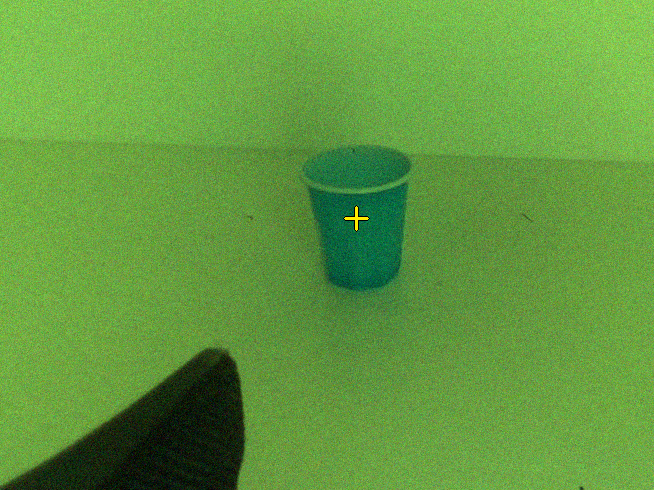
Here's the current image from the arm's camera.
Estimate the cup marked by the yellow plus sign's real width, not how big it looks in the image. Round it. Roughly 6 cm.
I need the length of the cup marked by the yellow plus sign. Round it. Roughly 9 cm.
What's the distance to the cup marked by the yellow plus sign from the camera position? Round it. Depth: 41 cm.
